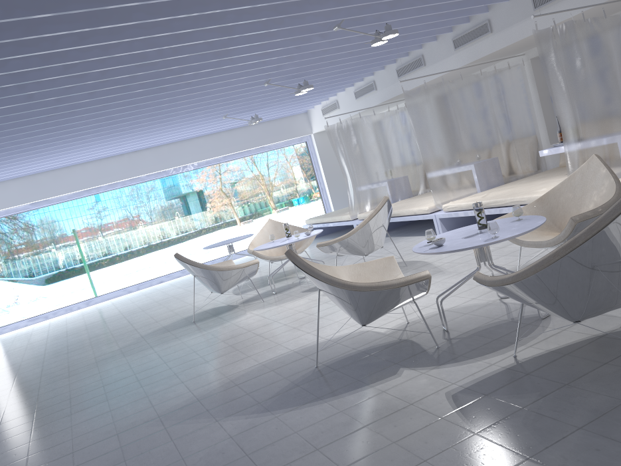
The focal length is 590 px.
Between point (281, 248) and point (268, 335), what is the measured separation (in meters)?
3.09

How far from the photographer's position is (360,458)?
7.82ft

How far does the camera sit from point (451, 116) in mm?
7373

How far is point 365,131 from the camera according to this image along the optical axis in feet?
30.9

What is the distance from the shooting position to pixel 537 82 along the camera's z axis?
7831 mm

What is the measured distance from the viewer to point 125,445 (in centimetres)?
327

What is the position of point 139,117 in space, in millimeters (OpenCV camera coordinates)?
(-2226, -1494, 7694)

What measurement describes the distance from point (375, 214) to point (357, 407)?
3254 mm

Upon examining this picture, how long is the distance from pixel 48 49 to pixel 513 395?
3.66 meters

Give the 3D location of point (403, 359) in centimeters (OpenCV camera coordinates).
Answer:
(53, 73, 337)

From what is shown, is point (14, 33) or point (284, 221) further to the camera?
point (284, 221)

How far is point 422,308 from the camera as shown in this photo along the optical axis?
434 centimetres

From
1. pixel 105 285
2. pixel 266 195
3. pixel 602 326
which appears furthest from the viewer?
pixel 266 195

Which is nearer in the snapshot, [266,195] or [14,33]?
[14,33]

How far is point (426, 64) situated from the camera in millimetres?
8190

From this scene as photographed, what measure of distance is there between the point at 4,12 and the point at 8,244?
9269mm

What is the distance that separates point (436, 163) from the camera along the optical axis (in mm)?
7284

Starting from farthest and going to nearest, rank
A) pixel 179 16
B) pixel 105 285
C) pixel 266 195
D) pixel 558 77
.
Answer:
pixel 266 195 > pixel 105 285 > pixel 558 77 > pixel 179 16

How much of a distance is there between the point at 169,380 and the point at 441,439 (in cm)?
251

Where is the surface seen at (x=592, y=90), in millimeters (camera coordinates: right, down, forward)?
(2557, -1290, 5291)

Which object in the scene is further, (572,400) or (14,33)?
(14,33)

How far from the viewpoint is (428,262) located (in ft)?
19.5

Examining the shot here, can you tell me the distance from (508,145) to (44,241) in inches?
352
